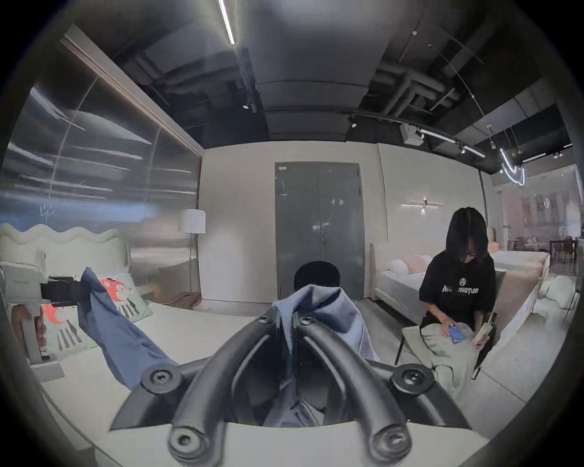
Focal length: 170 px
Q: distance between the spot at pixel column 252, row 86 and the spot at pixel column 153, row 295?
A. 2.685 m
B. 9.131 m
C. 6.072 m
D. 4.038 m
A
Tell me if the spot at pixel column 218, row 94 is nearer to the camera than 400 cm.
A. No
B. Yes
B
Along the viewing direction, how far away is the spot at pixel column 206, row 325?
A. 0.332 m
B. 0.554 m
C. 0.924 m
C
